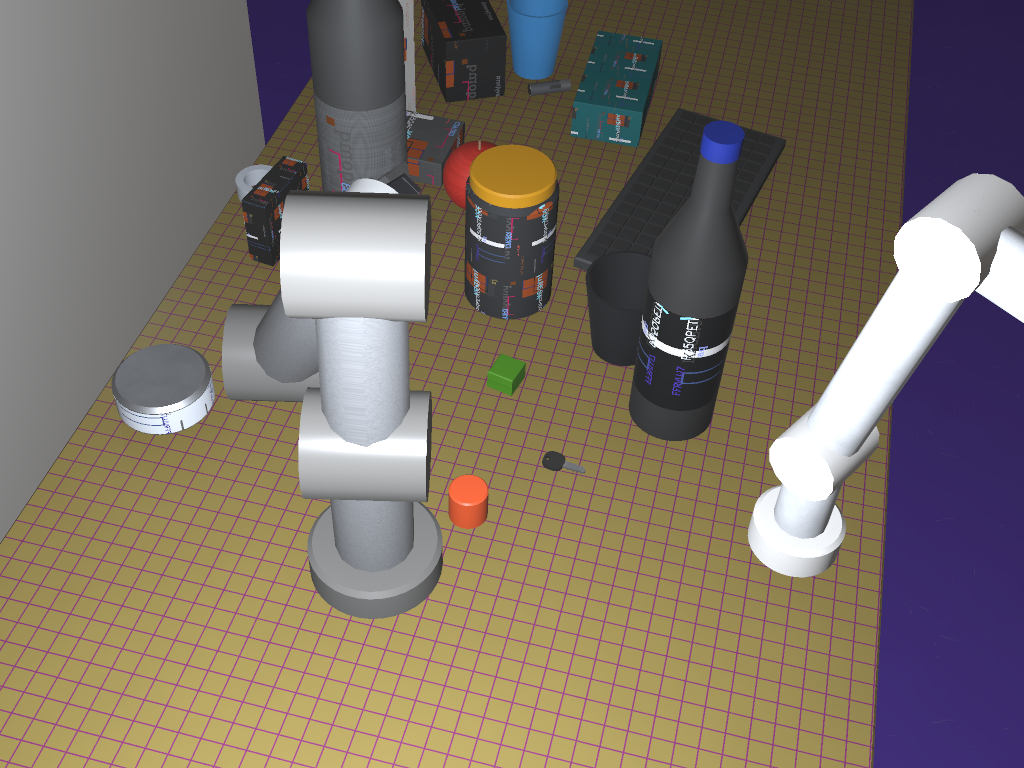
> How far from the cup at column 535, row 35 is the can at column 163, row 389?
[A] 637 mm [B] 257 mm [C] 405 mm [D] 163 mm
[A]
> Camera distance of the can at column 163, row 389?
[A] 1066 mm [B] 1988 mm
[A]
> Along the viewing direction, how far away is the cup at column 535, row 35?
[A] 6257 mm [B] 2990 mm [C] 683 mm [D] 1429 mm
[D]
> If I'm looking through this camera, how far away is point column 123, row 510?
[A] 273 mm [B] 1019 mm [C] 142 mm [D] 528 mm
[B]
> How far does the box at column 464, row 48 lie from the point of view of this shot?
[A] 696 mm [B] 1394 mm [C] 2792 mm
[B]
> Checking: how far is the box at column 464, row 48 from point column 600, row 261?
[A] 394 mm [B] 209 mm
[A]
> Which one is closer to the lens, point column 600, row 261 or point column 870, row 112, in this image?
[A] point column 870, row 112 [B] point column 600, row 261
[B]
